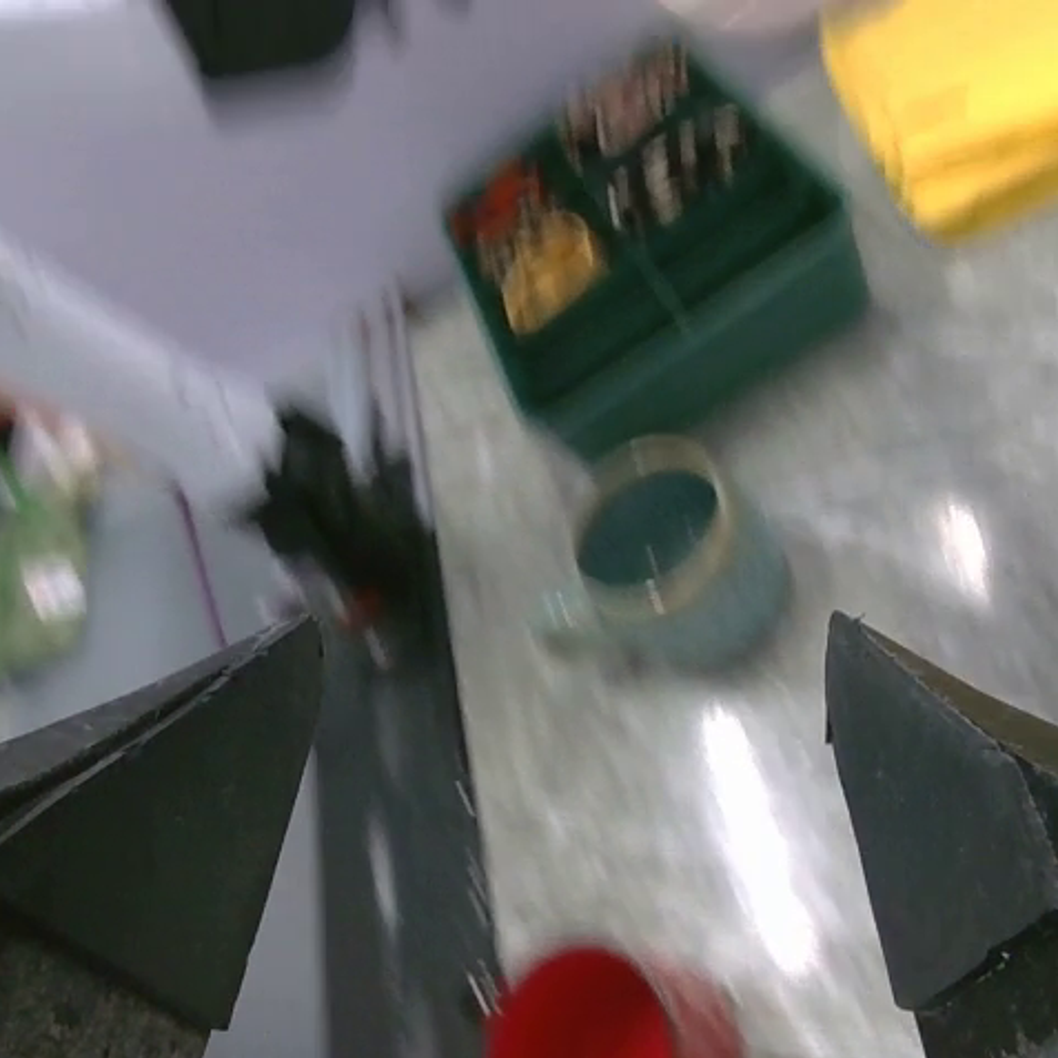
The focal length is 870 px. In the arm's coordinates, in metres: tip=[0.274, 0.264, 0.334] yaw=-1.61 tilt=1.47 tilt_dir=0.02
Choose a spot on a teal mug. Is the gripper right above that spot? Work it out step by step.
Teal mug: pixel (679, 586)
Where the gripper would land: (940, 919)
Error right in the picture ≈ -0.079 m
Error up in the picture ≈ 0.144 m
Picture right, in the arm's axes = (cos(yaw), sin(yaw)) = (cos(-1.61), sin(-1.61)) = (-0.039, -0.999)
Picture up, in the arm's axes = (-sin(yaw), cos(yaw)) = (0.999, -0.039)
Move = error right × picture right + error up × picture up = -0.079 × (-0.039, -0.999) + 0.144 × (0.999, -0.039) = (0.147, 0.073) m
New position = tip + move = (0.274, 0.264) + (0.147, 0.073) = (0.421, 0.337) m
Length of the move = √(0.147² + 0.073²) = 0.164 m
Lined up (within 0.02 m)? 0.164 ≥ 0.02, so no
